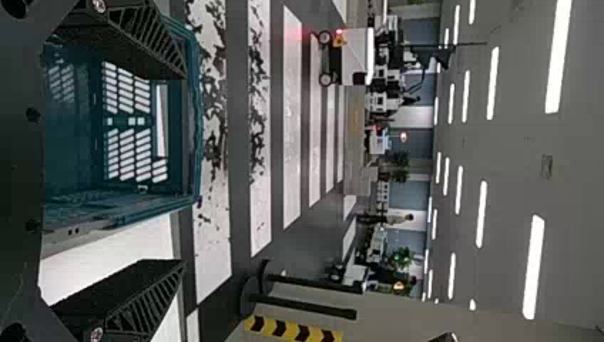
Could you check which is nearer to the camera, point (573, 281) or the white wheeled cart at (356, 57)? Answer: Point (573, 281) is nearer.
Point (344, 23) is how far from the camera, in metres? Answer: The depth is 5.800 metres.
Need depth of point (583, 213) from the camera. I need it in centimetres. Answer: It's roughly 267.4 centimetres from the lens.
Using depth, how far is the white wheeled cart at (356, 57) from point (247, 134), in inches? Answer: ~93.0 inches
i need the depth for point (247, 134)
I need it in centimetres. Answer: Around 240.4 centimetres.
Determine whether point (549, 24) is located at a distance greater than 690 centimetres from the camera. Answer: No.
